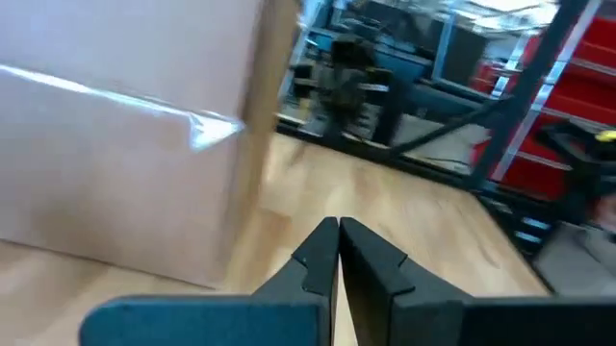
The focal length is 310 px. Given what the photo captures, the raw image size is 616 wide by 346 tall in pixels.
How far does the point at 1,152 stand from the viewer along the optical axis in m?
0.22

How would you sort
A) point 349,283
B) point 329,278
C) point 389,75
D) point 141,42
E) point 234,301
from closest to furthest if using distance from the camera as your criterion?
point 234,301
point 329,278
point 349,283
point 141,42
point 389,75

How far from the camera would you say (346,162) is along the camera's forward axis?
590mm

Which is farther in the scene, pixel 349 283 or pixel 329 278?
pixel 349 283

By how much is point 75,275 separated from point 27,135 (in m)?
0.11

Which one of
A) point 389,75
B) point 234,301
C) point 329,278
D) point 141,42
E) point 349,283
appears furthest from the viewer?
point 389,75

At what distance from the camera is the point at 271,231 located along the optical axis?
1.121 feet

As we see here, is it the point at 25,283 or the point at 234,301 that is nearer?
the point at 234,301

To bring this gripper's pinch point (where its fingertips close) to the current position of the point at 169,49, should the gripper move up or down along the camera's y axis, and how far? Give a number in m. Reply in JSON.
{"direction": "up", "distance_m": 0.098}

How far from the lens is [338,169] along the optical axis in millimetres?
548

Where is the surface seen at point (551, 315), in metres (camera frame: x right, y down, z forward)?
(0.027, 0.016, 0.034)

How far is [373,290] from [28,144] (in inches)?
10.32

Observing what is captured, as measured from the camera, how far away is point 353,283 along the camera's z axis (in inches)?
3.35

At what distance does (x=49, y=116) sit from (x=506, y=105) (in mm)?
735

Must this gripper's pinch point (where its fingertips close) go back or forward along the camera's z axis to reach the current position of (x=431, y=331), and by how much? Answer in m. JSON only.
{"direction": "back", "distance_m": 0.066}

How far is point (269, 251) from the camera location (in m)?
0.31

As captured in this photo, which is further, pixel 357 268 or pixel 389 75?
pixel 389 75

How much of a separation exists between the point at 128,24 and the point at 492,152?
27.70 inches

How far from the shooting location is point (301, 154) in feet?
1.85

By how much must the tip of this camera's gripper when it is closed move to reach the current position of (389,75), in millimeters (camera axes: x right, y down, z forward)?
(129, -196, 441)

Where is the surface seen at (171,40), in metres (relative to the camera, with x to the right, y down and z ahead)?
(-0.086, -0.083, 0.191)

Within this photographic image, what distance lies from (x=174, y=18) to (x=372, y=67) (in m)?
0.42

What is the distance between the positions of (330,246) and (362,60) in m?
0.52

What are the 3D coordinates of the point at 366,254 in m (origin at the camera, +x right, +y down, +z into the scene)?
(0.014, 0.019, 0.076)

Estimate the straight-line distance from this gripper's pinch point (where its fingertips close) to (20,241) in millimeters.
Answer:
275

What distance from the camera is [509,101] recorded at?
637 millimetres

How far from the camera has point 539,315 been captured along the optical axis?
34 mm
